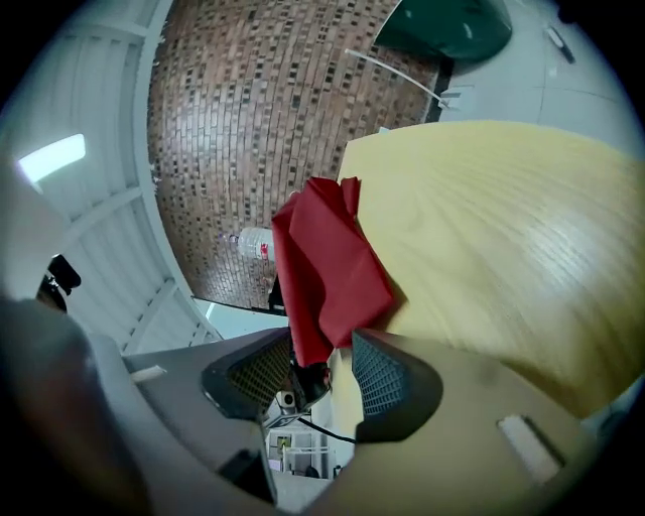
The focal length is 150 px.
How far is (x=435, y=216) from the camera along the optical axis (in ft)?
0.330

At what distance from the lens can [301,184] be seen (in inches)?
44.63

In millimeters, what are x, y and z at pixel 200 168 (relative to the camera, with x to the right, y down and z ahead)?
(-1020, -727, 982)

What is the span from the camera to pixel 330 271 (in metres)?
0.218

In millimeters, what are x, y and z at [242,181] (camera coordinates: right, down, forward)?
(-640, -594, 1089)

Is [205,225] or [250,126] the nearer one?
[250,126]

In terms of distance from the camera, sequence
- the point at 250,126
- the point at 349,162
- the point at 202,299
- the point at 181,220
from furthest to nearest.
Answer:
1. the point at 181,220
2. the point at 202,299
3. the point at 250,126
4. the point at 349,162

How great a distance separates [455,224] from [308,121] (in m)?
1.194

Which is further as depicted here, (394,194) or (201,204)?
(201,204)

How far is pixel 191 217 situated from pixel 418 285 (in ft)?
5.996

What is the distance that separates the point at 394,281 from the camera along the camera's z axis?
0.458 ft

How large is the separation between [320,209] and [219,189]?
1.325 meters

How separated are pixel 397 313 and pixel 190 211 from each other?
1795 mm

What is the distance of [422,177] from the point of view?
116 millimetres

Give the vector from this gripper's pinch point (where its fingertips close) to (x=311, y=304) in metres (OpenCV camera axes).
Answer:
(-0.007, 0.019, 0.110)

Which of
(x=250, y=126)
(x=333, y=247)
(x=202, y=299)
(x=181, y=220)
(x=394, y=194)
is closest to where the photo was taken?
(x=394, y=194)

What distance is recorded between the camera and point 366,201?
0.763 feet

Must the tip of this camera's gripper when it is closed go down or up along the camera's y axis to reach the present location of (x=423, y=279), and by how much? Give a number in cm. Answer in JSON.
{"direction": "up", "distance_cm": 3.4}

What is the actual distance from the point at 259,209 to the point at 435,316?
1383 millimetres

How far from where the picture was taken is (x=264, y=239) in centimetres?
109.7

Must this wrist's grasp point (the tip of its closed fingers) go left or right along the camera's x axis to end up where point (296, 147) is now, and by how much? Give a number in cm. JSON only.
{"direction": "left", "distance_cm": 17.0}

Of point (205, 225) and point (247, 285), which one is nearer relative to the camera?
point (205, 225)

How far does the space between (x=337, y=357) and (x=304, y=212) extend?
0.274m

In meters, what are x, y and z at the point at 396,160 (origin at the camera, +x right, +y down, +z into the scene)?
(0.093, -0.117, 0.160)

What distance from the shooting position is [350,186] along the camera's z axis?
264 mm

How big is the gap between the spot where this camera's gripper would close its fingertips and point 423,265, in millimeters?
99

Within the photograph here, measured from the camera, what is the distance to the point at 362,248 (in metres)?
0.190
